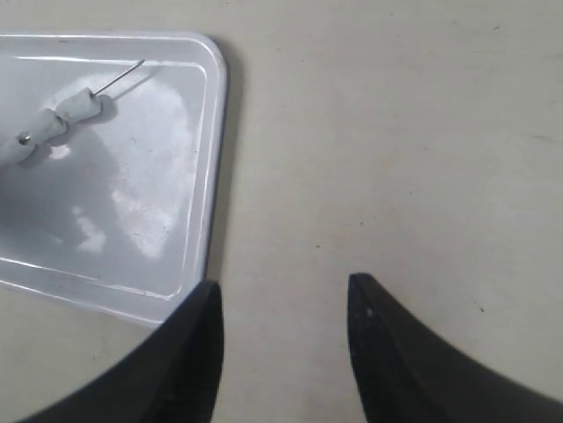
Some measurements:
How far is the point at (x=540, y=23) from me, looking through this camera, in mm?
roughly 230 millimeters
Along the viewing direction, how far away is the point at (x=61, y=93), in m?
roughly 0.336 meters
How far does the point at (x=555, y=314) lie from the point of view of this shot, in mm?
roughly 223 millimeters
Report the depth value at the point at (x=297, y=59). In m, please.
roughly 0.276 meters
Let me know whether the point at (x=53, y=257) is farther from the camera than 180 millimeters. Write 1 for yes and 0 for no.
1
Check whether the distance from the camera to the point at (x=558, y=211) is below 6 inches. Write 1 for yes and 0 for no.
0
